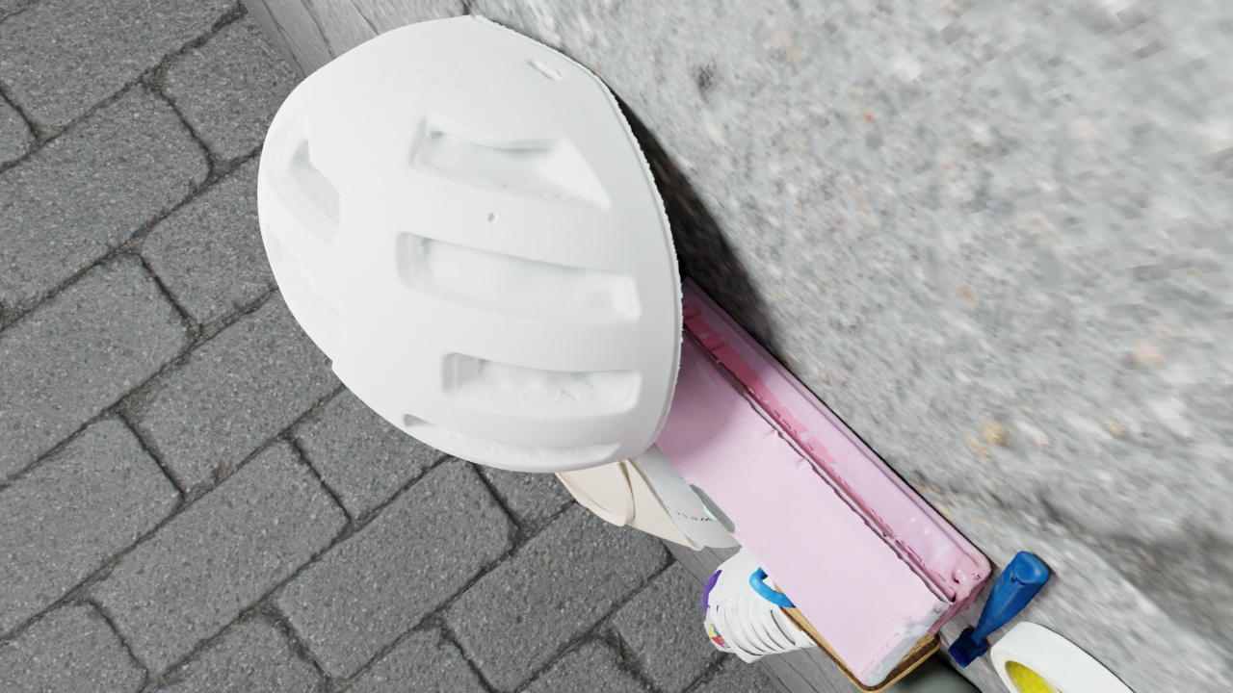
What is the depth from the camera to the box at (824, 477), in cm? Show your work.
Opposite edges: (682, 286), (983, 586)
Physical span across the view ≈ 22.9 cm
Span in the image = √((983 - 682)² + (586 - 286)²) = 425 px
Focal length ≈ 880 px
Distance = focal length × physical span / span in the image = 880 × 22.9 / 425 = 47.4 cm
